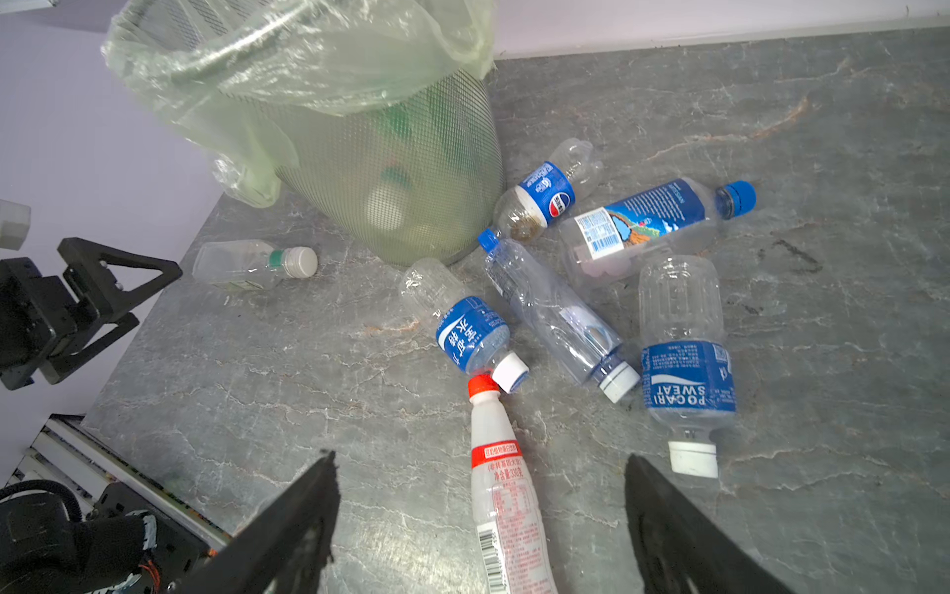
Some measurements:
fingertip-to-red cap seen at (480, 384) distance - 234 millimetres.
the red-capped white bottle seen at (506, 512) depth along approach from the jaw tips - 93 millimetres.
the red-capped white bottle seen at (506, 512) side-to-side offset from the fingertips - Right by 22 millimetres.
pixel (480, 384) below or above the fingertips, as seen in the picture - Above.
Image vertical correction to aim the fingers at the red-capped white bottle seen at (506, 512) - Down.
